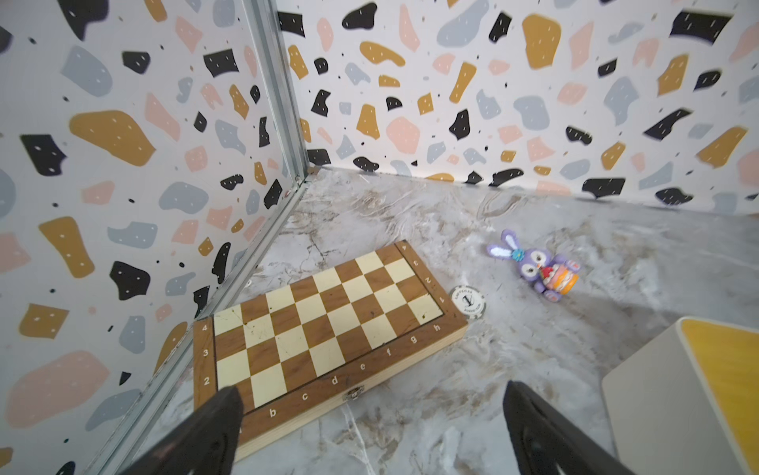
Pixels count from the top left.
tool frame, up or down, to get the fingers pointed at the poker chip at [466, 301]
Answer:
down
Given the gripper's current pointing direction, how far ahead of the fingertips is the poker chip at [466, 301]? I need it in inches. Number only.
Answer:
7.2
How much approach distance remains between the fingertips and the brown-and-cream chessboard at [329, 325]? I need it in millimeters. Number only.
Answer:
135
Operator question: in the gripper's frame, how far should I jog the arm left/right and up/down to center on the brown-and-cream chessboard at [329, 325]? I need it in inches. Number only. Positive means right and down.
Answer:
(-1.8, 3.6)
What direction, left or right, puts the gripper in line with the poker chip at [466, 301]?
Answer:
right
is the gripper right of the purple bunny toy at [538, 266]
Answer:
No
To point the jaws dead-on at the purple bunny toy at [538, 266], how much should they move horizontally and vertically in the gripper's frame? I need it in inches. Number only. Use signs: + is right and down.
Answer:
(7.4, 2.7)
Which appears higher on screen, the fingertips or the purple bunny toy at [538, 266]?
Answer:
The purple bunny toy at [538, 266]
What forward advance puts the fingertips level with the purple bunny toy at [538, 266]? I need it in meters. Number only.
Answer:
0.201
